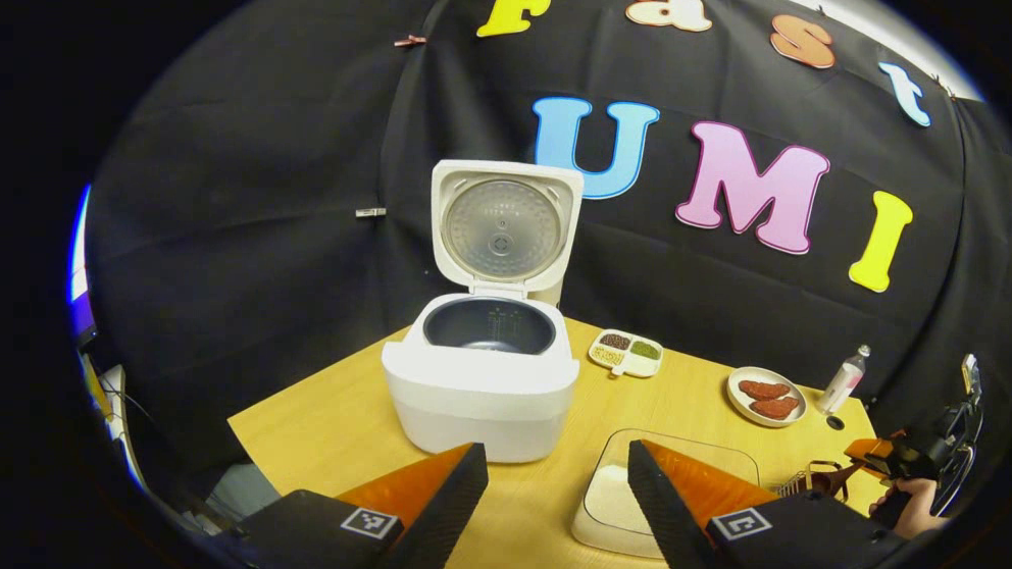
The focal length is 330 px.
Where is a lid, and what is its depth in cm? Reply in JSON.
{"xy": [504, 203], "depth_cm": 49.7}
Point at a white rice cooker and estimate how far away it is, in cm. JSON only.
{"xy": [482, 366], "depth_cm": 34.2}
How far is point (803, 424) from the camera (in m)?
0.515
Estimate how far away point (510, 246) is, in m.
0.551
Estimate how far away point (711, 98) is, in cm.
57.4
